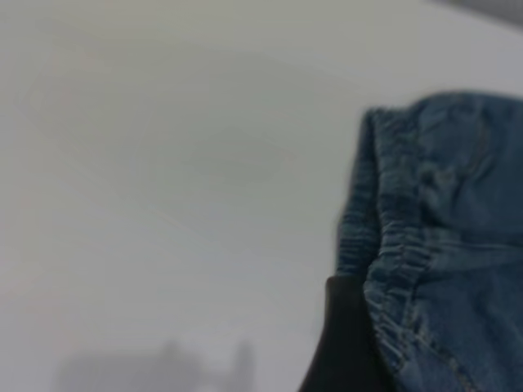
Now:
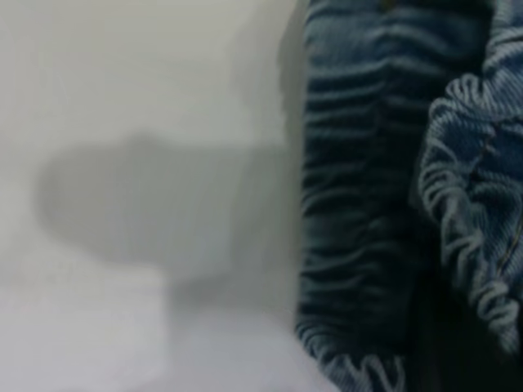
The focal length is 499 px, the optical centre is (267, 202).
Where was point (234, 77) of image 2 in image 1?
[317, 242]
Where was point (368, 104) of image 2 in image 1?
[358, 253]
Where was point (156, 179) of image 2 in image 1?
[293, 269]
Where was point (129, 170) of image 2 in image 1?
[285, 266]
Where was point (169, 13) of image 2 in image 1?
[300, 223]
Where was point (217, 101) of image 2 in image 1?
[312, 249]
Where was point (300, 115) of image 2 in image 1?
[337, 255]
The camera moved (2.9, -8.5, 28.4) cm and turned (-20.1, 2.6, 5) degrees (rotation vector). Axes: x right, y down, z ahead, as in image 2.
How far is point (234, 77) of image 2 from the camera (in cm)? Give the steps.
Same point in image 1: (317, 242)
Lens distortion: small
With the camera's turn undone = (317, 242) rotated by (20.1, -2.6, -5) degrees = (291, 60)
Disparity in x = 291 - 234 = 57 px
Pixels from centre = 291 - 267 = 24 px
Depth = (focal length * move right - pixels from centre * move ahead) / disparity = (499 * 2.9 - 24 * 28.4) / 57 = (1447.1 - 681.6) / 57 = 765.5 / 57 = 13.4 cm
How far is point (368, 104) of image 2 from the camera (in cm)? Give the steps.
Same point in image 1: (358, 253)
Lens distortion: small
With the camera's turn undone = (358, 253) rotated by (20.1, -2.6, -5) degrees = (333, 68)
Disparity in y = 68 - 104 = -36 px
Pixels from centre = 68 - 202 = -134 px
Depth = (focal length * move down - pixels from centre * move ahead) / disparity = (499 * (-8.5) - (-134) * 28.4) / (-36) = (-4241.5 - (-3805.6)) / (-36) = -435.9 / (-36) = 12.1 cm
